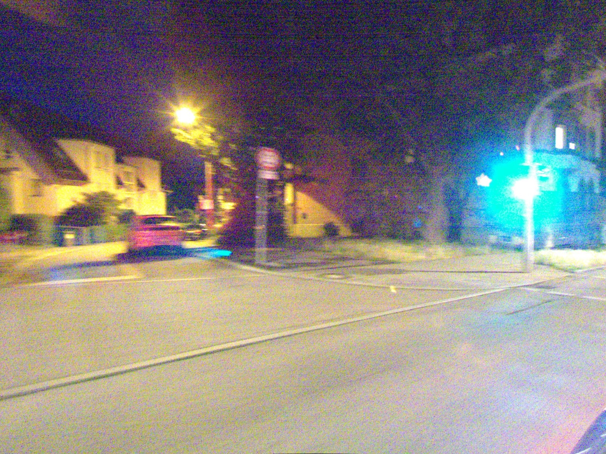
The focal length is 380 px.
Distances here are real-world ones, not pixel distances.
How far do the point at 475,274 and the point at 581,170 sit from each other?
16.8 meters

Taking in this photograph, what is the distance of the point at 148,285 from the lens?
776cm

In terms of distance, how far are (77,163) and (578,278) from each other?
118 ft

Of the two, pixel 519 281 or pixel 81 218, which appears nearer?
pixel 519 281

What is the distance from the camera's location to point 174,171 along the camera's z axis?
71319 mm

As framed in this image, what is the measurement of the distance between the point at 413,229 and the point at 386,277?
1697cm

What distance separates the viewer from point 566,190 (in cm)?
2060

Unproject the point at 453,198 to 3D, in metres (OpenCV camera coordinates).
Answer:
(9.20, -1.66, 22.62)

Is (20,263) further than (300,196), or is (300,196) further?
(300,196)

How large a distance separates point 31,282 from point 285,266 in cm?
567

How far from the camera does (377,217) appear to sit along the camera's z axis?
89.6 feet

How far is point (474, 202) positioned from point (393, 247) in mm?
9882

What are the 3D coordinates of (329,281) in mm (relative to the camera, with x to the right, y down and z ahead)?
(587, 1167, 8326)

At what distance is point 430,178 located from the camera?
1734cm

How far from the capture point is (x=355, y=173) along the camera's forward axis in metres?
27.2

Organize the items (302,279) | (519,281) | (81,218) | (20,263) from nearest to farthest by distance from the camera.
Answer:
(302,279) < (519,281) < (20,263) < (81,218)

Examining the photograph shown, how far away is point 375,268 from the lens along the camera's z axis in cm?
1045

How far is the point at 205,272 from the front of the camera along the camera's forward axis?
31.3 ft

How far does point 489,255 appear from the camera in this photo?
14.7 meters

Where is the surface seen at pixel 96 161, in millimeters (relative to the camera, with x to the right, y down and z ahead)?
(-18373, -5645, 33995)

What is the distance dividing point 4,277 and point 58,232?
22.9 metres

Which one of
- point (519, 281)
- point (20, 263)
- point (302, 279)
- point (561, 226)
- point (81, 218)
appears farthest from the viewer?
point (81, 218)

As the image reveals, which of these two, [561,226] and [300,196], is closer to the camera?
[561,226]
